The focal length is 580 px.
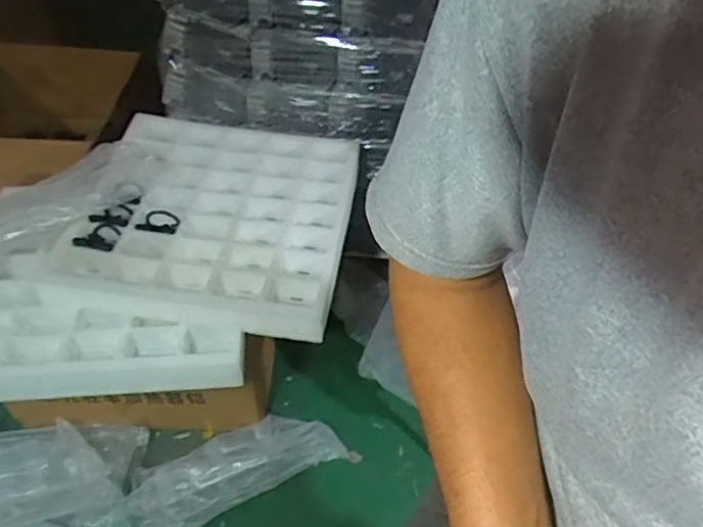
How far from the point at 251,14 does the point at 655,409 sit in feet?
4.105

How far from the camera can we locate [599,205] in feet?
0.723

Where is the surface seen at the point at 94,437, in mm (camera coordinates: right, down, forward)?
(-621, 421, 1413)

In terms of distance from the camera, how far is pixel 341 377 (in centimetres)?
155.9

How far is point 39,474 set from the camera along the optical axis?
1.262 meters

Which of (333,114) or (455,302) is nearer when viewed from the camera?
(455,302)

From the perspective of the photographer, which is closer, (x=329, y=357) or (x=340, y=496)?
(x=340, y=496)

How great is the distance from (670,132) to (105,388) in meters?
1.039

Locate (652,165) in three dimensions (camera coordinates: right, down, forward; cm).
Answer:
(10.0, -3.2, 19.5)

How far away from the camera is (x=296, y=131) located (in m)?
1.412

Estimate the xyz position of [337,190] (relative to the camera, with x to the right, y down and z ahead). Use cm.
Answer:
(-3.0, -15.9, 127.0)

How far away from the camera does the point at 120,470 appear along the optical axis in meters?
1.384

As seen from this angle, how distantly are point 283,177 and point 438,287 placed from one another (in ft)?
3.146

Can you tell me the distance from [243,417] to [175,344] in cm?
45.2

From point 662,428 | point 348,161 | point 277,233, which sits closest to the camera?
point 662,428

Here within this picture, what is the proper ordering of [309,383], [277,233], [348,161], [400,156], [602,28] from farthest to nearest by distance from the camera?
[309,383]
[348,161]
[277,233]
[400,156]
[602,28]

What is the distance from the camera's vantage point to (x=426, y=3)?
1189 mm

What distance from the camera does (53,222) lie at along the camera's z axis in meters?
1.142

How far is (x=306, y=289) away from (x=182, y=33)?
2.233 feet

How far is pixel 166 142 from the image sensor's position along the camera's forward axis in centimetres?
136.0

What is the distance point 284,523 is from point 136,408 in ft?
1.399

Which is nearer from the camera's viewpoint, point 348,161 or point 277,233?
point 277,233

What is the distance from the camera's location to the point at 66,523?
50.29 inches
